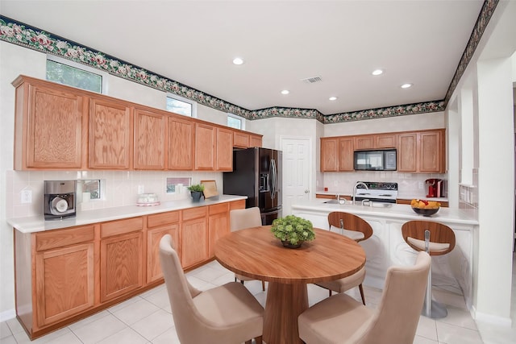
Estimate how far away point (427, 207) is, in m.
2.427
